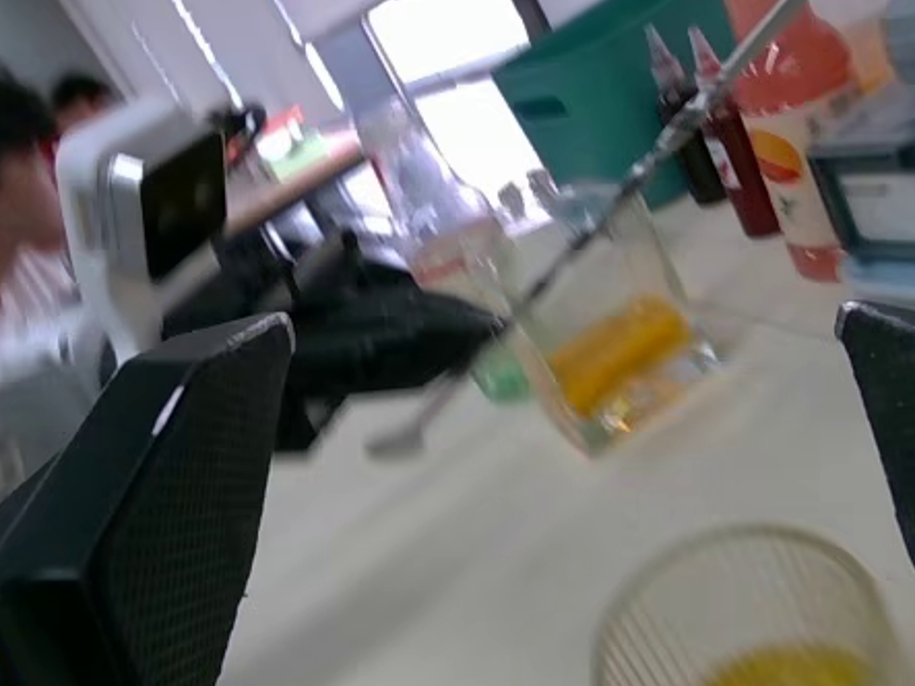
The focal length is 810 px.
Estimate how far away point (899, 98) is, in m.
0.391
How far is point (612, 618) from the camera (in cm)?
20.2
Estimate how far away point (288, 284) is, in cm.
26.5
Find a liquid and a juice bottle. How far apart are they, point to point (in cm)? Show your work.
Liquid: at (647, 333), depth ≈ 41.3 cm
Juice bottle: at (794, 91), depth ≈ 41.7 cm
Gap in the image plane ≈ 14.7 cm
Depth gap = 41.7 - 41.3 = 0.4 cm
Distance = sqrt(gap in the image plane^2 + depth gap^2) = sqrt(14.7^2 + 0.4^2) = 14.7 cm
